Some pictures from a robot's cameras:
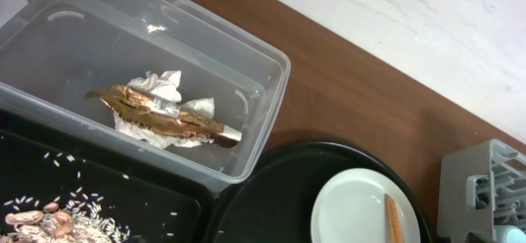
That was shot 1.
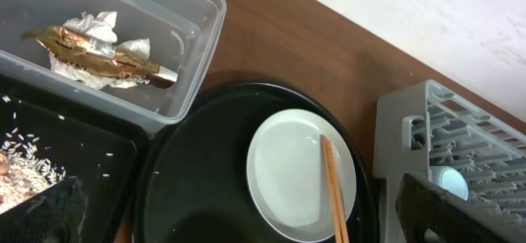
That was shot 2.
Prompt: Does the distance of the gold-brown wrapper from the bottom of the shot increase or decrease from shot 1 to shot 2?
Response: increase

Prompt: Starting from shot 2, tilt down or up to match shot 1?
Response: up

